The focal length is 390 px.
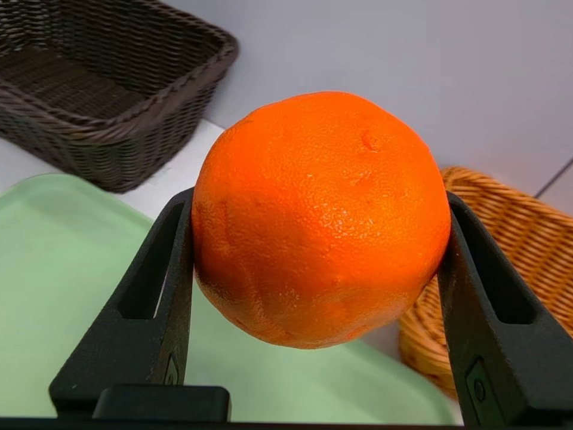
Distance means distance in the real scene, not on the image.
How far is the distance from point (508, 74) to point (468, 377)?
282mm

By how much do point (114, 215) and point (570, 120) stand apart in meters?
0.369

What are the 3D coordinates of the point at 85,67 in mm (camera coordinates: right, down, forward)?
(-235, -172, 445)

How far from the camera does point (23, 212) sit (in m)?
0.308

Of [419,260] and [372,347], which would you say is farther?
[372,347]

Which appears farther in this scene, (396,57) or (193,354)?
(396,57)

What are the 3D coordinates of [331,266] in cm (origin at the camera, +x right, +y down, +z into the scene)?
(0.9, 1.1, 8.1)

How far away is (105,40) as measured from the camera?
0.416 m

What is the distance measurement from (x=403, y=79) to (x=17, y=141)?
0.345 meters

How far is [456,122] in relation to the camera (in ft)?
1.089

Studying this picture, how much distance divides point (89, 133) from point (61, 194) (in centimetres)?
10.6

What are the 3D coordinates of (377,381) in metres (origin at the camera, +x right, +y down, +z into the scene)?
(0.066, 0.122, 0.283)

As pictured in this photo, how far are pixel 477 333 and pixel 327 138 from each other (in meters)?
0.053

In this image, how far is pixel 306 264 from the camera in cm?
8.2

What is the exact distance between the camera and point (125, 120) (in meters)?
0.265

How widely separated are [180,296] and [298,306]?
2.7 centimetres

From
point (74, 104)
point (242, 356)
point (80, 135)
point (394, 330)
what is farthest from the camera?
point (74, 104)

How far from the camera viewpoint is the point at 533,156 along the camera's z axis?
0.322 metres

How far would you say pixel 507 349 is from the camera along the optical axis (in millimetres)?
72

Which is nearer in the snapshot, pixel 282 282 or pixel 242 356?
pixel 282 282

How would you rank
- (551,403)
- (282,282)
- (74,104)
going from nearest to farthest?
(551,403)
(282,282)
(74,104)

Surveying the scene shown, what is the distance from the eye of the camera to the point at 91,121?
25.6cm

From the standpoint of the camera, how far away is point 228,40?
363 millimetres
